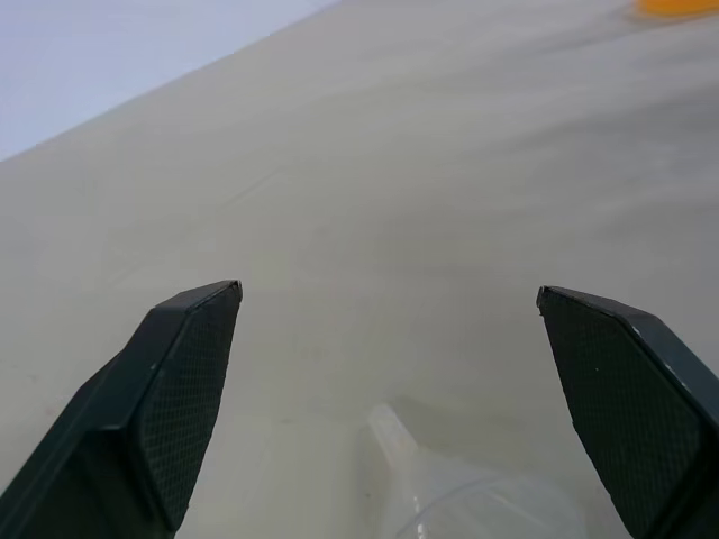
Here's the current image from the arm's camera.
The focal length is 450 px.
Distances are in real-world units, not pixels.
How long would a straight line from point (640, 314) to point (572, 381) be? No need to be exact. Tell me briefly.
Approximately 2 cm.
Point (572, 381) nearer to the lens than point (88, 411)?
no
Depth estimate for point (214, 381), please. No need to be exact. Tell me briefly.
Roughly 8 cm from the viewpoint.
